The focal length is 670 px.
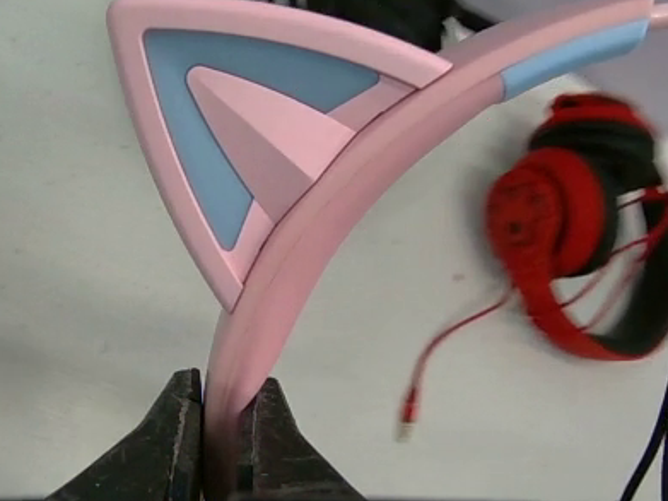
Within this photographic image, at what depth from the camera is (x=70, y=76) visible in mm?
382

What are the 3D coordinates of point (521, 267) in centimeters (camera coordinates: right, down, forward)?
(12.5, 1.3, 46.9)

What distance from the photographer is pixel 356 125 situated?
0.111m

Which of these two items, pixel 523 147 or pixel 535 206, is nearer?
pixel 535 206

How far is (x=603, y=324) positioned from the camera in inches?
21.38

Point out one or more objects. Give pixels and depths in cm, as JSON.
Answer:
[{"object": "cat ear", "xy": [219, 123], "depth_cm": 10.9}, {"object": "pink headband", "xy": [311, 233], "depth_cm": 11.3}]

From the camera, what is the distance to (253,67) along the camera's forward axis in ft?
0.355

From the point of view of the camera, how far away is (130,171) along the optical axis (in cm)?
38.6

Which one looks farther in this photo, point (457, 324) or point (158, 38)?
point (457, 324)

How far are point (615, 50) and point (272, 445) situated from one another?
79 millimetres

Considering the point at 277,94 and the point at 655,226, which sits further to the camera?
the point at 655,226

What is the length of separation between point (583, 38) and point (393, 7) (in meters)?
0.329

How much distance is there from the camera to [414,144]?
11.1 centimetres

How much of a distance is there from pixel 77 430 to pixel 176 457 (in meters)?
0.274

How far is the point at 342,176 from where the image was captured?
0.363 feet

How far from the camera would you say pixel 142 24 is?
10.5 cm

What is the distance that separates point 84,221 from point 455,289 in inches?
10.13

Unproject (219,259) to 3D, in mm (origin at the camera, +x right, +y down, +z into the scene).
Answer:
(-20, 1, 114)
